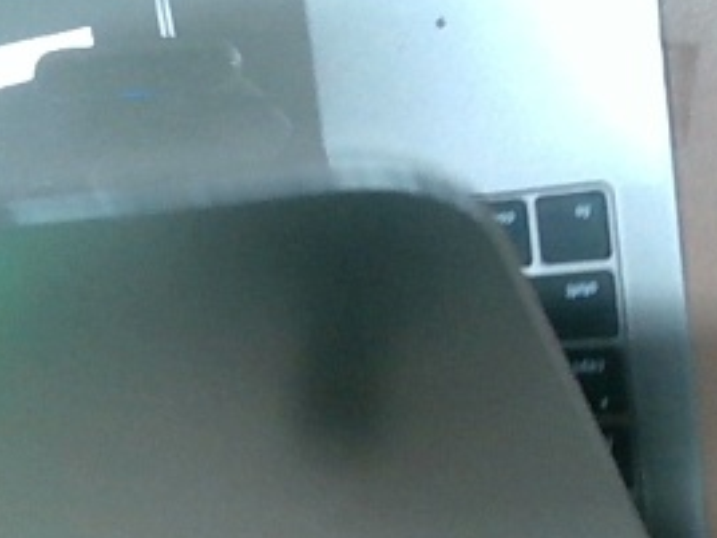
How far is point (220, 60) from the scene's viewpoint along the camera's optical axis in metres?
0.26

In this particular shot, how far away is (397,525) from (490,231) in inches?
3.65

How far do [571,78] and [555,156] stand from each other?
18 millimetres

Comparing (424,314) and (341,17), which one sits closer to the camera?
(424,314)

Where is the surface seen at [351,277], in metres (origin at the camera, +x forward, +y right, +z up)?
(0.126, -0.001, -0.001)

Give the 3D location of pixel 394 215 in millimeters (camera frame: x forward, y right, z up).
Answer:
(114, 4, 6)

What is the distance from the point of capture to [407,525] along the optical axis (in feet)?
0.63

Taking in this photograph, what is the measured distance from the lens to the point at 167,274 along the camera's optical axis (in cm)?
13.0

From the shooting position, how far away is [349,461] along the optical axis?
0.17 metres

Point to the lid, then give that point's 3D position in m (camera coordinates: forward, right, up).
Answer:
[49, 442], at (0.179, -0.054, -0.030)

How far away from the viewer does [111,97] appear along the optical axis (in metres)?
0.28

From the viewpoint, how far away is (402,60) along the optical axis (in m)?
0.25

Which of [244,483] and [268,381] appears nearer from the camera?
[268,381]

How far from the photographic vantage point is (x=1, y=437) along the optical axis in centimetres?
18.0

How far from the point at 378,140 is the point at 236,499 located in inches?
3.91

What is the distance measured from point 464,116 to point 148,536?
0.387ft

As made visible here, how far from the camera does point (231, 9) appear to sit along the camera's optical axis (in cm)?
26.2

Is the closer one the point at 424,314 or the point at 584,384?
the point at 424,314
